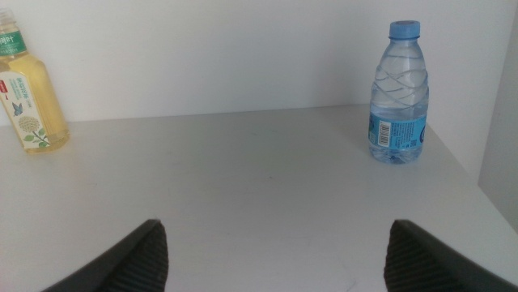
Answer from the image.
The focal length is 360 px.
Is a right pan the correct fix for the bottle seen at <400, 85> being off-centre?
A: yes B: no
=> A
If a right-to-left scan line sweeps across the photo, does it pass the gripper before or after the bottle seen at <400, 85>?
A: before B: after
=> B
